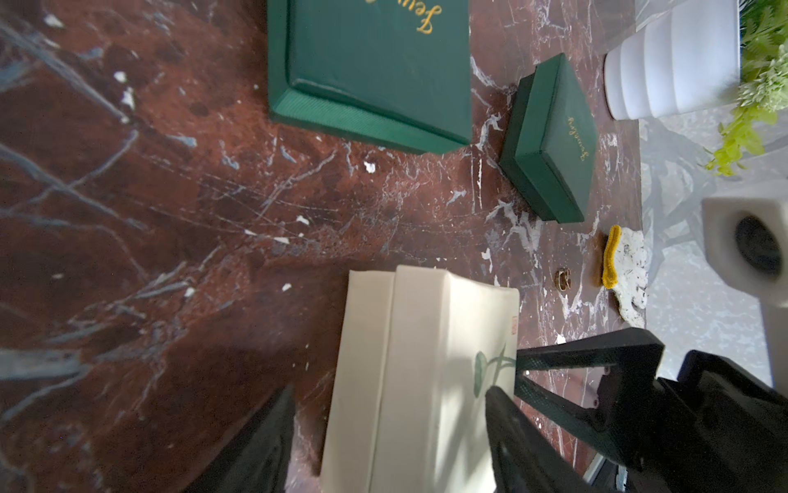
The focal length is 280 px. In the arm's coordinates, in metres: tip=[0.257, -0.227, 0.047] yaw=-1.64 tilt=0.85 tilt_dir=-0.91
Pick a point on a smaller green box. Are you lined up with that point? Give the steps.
Smaller green box: at (553, 141)
Where the gripper would land if it went straight down: (392, 402)
Gap right in the image ≈ 0.132 m
Gap up in the image ≈ 0.118 m
Image right, in the arm's axes = (cos(yaw), sin(yaw)) = (cos(-1.64), sin(-1.64)) = (-0.069, -0.998)
Image up, in the arm's axes = (-sin(yaw), cos(yaw)) = (0.998, -0.069)
Move = gap right * image right + gap up * image up = 0.132 * (-0.069, -0.998) + 0.118 * (0.998, -0.069) = (0.109, -0.140) m
New position = tip + move = (0.257, -0.227) + (0.109, -0.140) = (0.366, -0.367) m
Distance to move = sqrt(0.109^2 + (-0.140)^2) = 0.177 m
Lined up (within 0.02 m)? 0.177 >= 0.02, so no
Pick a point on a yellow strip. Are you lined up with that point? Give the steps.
Yellow strip: at (611, 262)
Where the gripper would land if it went straight down: (392, 402)
Gap right in the image ≈ 0.381 m
Gap up in the image ≈ 0.042 m
Image right, in the arm's axes = (cos(yaw), sin(yaw)) = (cos(-1.64), sin(-1.64)) = (-0.069, -0.998)
Image up, in the arm's axes = (-sin(yaw), cos(yaw)) = (0.998, -0.069)
Move = gap right * image right + gap up * image up = 0.381 * (-0.069, -0.998) + 0.042 * (0.998, -0.069) = (0.016, -0.383) m
New position = tip + move = (0.257, -0.227) + (0.016, -0.383) = (0.273, -0.610) m
Distance to move = sqrt(0.016^2 + (-0.383)^2) = 0.383 m
Lined up (within 0.02 m)? 0.383 >= 0.02, so no
